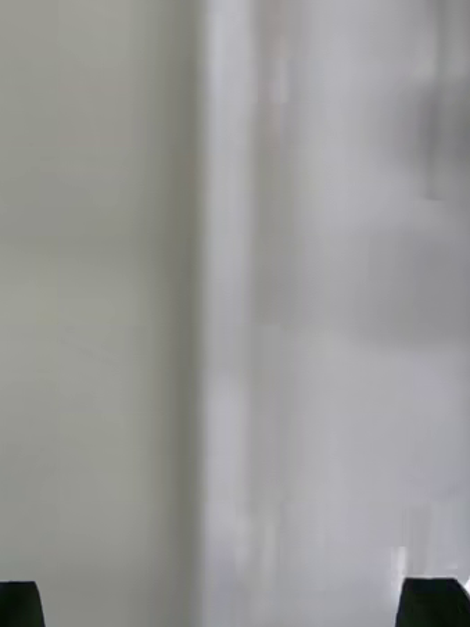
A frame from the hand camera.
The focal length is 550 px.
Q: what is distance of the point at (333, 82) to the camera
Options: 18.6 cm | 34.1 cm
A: 18.6 cm
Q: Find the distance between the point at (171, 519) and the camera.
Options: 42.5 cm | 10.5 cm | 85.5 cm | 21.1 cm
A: 21.1 cm
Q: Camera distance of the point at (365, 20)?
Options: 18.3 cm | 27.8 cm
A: 18.3 cm
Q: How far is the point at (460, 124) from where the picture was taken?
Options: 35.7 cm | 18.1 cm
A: 18.1 cm
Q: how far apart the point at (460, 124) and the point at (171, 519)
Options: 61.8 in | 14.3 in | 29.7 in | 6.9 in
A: 6.9 in
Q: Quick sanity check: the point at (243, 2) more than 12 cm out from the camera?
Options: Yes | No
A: Yes
